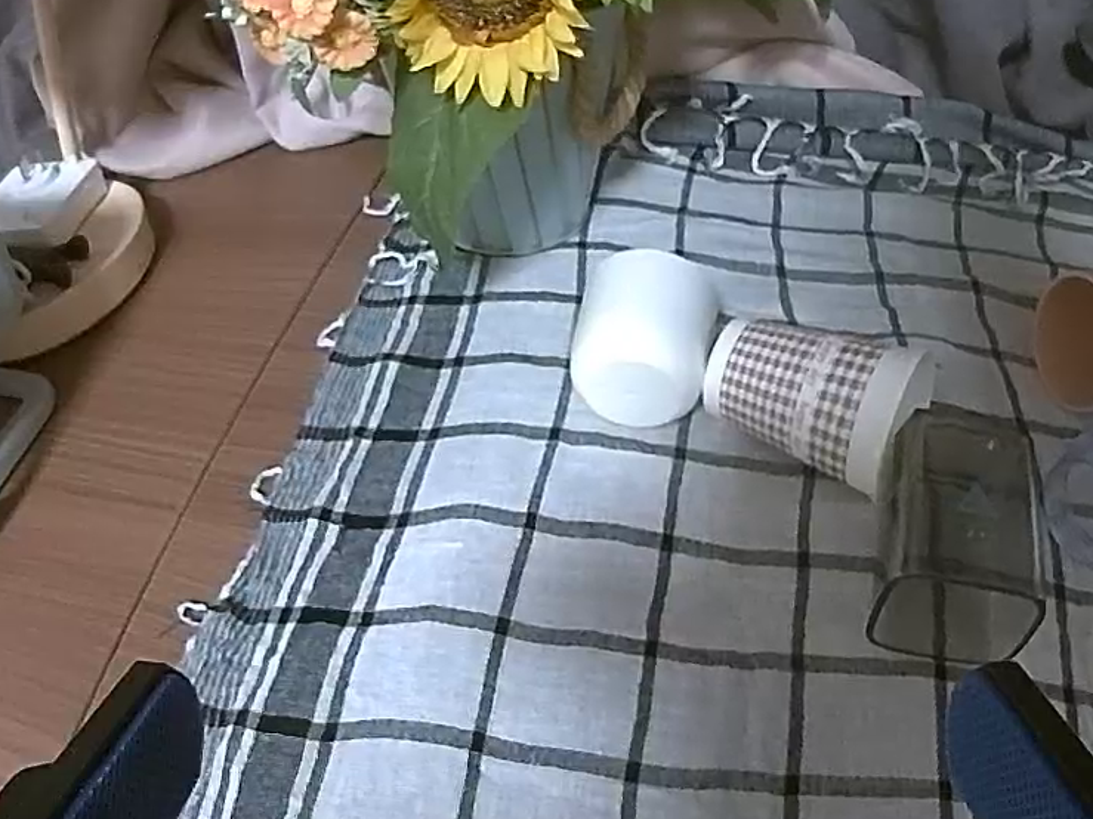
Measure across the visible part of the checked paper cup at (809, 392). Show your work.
Physical span ~ 5.6 cm
Opposite edges: (781, 448), (841, 334)
Apparent span = sqrt((841 - 781)**2 + (448 - 334)**2) = 129 px
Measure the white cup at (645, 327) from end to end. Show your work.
Physical span ~ 8.4 cm
Opposite edges: (620, 426), (665, 252)
Apparent span = sqrt((665 - 620)**2 + (426 - 252)**2) = 180 px
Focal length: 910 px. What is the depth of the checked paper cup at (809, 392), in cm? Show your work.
Distance from the camera = focal length * physical span / apparent span = 910 * 5.6 / 129 = 39.5 cm
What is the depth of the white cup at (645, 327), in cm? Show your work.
Distance from the camera = focal length * physical span / apparent span = 910 * 8.4 / 180 = 42.5 cm
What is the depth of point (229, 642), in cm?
35.6
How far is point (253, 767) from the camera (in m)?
0.32
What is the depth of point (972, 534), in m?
0.32
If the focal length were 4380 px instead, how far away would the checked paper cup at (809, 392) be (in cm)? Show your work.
Distance from the camera = focal length * physical span / apparent span = 4380 * 5.6 / 129 = 190.1 cm
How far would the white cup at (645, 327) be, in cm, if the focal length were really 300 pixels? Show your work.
Distance from the camera = focal length * physical span / apparent span = 300 * 8.4 / 180 = 14.0 cm
